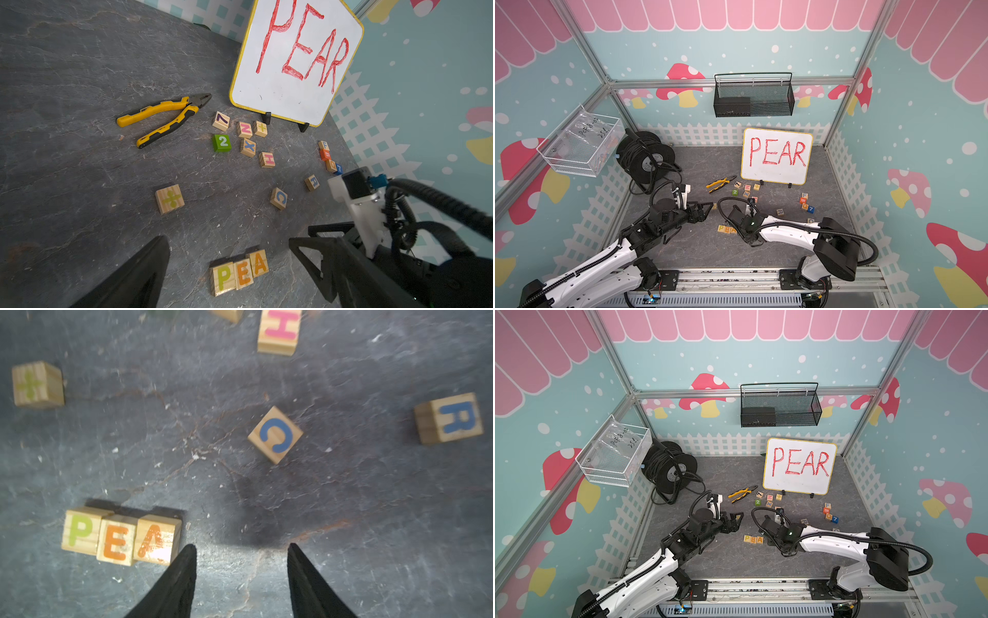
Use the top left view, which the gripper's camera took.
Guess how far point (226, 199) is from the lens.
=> 29.4 centimeters from the camera.
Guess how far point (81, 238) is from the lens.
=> 18.3 centimeters from the camera.
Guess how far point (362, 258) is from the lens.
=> 7.7 centimeters from the camera.
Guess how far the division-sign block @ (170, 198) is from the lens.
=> 23.5 centimeters from the camera.
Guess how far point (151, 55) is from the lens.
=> 34.3 centimeters from the camera.
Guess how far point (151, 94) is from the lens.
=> 30.5 centimeters from the camera.
